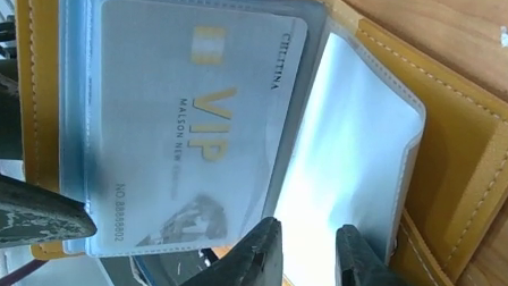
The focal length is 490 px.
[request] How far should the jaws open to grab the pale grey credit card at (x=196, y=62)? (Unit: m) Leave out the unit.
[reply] 0.056
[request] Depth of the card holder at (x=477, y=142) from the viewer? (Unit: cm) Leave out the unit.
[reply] 11.5
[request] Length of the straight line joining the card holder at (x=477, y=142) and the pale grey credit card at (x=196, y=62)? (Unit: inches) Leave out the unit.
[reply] 3.1
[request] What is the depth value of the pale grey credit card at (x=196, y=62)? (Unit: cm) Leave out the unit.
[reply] 13.4
